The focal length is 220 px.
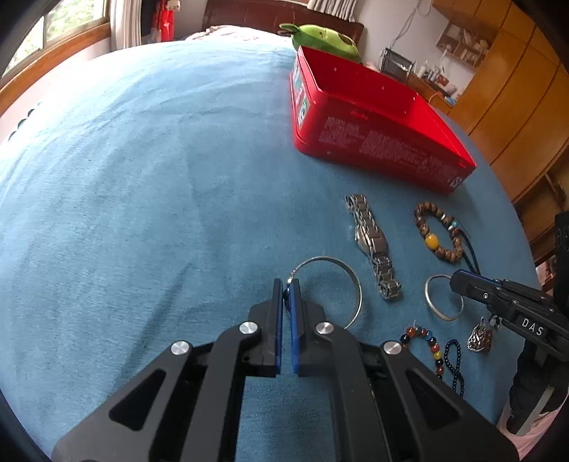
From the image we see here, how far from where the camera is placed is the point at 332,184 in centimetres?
19.4

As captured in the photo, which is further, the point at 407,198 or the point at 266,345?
the point at 407,198

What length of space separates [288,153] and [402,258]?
5.64 inches

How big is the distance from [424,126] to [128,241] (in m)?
0.46

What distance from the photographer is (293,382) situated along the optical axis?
0.355 feet

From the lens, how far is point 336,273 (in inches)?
5.93

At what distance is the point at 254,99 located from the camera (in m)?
0.24

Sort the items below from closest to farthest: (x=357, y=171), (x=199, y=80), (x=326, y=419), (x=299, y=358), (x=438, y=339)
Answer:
(x=299, y=358)
(x=326, y=419)
(x=438, y=339)
(x=357, y=171)
(x=199, y=80)

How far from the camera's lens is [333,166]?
209 mm

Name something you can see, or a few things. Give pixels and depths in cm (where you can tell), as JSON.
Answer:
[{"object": "large silver bangle", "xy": [354, 279]}, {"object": "silver pendant", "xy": [478, 337]}, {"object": "open red tin", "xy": [373, 117], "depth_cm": 16.6}, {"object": "green plush", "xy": [323, 37]}, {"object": "wooden bead bracelet", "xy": [439, 233]}, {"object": "dark blue bead string", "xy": [455, 366]}]

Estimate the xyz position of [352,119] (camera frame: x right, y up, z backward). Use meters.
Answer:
(0.060, 0.102, -0.169)

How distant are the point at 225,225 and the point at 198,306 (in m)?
0.06

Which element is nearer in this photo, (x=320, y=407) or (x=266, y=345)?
(x=266, y=345)

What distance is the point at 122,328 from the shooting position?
95 millimetres

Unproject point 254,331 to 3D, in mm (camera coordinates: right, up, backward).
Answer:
(-11, -36, -74)

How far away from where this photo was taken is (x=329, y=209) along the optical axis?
7.02 inches

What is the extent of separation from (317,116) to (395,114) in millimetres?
310

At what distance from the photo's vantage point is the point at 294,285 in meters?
0.12
